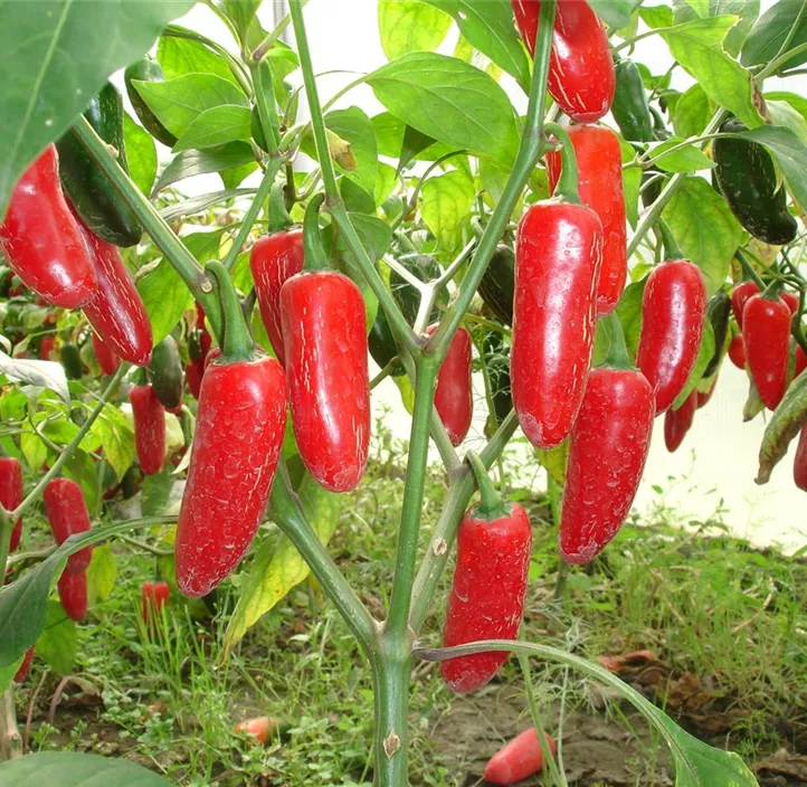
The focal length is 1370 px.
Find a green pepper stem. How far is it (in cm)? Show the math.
Location: (231, 318)
Endpoints: (217, 261), (241, 360)
Size in pixels = sqrt((241 - 217)^2 + (360 - 261)^2) = 102 px
Actual size ≈ 3.1 cm
Distance = focal length * actual size / size in pixels = 1370 * 3.1 / 102 = 41.6 cm
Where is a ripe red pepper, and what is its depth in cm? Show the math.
Location: (229, 453)
Endpoints: (209, 591), (222, 267)
Size in pixels = sqrt((222 - 209)^2 + (591 - 267)^2) = 324 px
Actual size ≈ 9.7 cm
Distance = focal length * actual size / size in pixels = 1370 * 9.7 / 324 = 41.0 cm
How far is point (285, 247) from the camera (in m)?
0.455
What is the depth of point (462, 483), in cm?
49.7
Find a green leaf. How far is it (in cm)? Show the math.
Location: (448, 103)
Endpoints: (379, 68), (518, 138)
Size in pixels = sqrt((518 - 379)^2 + (138 - 68)^2) = 156 px
Actual size ≈ 5.0 cm
Distance = focal length * actual size / size in pixels = 1370 * 5.0 / 156 = 43.9 cm
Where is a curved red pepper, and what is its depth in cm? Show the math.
Location: (554, 316)
Endpoints: (543, 446), (563, 202)
Size in pixels = sqrt((563 - 543)^2 + (446 - 202)^2) = 245 px
Actual size ≈ 7.2 cm
Distance = focal length * actual size / size in pixels = 1370 * 7.2 / 245 = 40.3 cm
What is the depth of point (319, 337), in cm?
41.1
